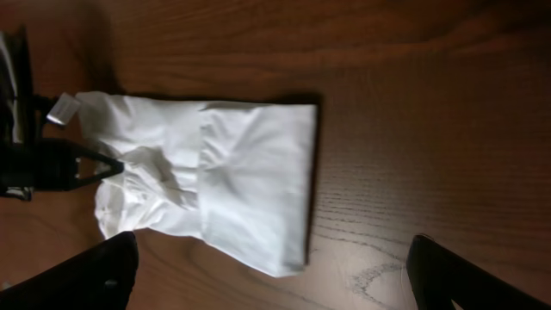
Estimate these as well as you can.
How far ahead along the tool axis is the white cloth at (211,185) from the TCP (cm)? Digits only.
21.2

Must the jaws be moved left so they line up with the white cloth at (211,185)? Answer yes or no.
Yes

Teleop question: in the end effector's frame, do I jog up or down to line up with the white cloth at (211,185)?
down

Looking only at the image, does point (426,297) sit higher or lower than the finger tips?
Lower

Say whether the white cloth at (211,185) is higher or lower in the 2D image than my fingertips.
Higher

